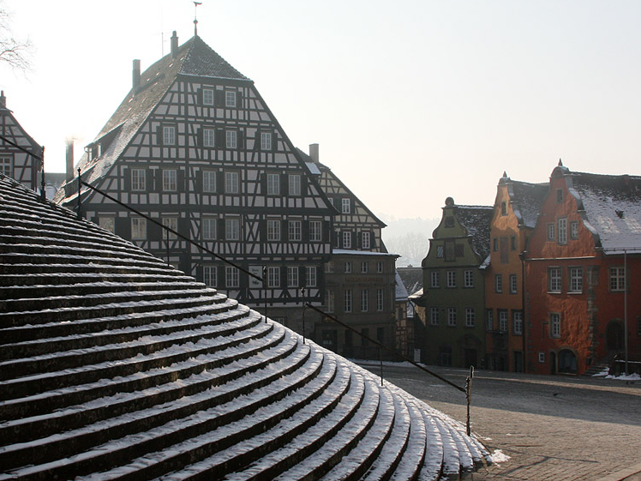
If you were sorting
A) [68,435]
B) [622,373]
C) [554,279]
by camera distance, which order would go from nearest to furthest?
1. [68,435]
2. [622,373]
3. [554,279]

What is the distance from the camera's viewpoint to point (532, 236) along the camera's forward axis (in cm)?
4224

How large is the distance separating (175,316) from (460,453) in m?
5.06

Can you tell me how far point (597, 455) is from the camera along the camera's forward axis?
1264 centimetres

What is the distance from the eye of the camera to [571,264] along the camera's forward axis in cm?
3930

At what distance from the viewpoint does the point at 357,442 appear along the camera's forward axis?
1023 centimetres

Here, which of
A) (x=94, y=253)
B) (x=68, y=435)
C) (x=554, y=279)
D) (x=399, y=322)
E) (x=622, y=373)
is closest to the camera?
(x=68, y=435)

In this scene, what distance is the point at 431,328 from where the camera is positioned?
4961 cm

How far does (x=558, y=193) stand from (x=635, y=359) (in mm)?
9718

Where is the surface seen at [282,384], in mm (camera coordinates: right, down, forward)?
(-555, 2097, 10575)

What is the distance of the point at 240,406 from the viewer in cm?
888

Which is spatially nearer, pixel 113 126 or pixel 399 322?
pixel 113 126

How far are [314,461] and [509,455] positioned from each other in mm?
5176

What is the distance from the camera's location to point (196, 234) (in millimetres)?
35348

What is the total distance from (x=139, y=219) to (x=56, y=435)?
29075mm

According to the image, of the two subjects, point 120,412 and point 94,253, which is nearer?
point 120,412

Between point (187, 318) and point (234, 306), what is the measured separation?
126 inches

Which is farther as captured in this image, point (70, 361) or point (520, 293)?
point (520, 293)

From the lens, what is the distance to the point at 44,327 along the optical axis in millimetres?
7794

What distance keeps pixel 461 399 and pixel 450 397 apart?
1.34ft

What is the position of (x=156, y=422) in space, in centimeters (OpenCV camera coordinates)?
(-172, 191, 760)

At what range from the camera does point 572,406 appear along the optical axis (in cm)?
2149

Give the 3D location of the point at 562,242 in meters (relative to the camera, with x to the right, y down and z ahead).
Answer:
(13.14, 0.11, 39.95)
